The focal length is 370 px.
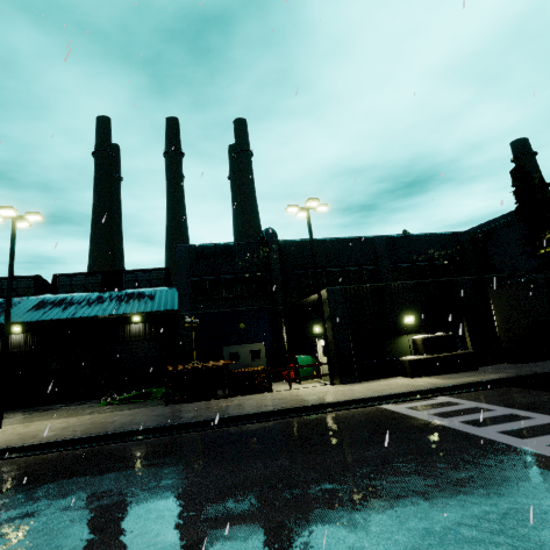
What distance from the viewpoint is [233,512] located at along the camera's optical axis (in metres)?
6.92

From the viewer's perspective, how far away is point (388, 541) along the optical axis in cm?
563

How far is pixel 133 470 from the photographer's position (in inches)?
384

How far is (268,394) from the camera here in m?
19.0

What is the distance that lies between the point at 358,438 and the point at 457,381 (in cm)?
869

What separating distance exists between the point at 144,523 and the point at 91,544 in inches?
34.5

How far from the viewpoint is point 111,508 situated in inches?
295

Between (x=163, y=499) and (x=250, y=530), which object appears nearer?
(x=250, y=530)

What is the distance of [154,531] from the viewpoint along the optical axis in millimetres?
6424

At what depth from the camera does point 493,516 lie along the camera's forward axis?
608 centimetres

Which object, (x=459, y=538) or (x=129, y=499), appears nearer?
(x=459, y=538)

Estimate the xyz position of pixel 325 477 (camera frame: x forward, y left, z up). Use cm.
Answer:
(821, -98, -414)

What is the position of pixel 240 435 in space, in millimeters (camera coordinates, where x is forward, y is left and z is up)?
(12408, 1183, -5089)

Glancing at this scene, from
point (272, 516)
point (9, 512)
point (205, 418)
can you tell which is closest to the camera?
point (272, 516)

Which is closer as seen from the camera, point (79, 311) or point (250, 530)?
point (250, 530)

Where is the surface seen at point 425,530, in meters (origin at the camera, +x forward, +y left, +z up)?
(5.84, -2.10, -3.62)

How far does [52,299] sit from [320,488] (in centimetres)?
3019

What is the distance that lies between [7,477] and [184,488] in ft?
18.5

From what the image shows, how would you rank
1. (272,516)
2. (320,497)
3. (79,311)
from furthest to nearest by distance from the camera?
1. (79,311)
2. (320,497)
3. (272,516)

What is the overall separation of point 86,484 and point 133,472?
3.48 ft

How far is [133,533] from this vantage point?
6438 mm

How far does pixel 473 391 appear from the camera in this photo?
16.2m

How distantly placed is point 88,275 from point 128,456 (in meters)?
28.2
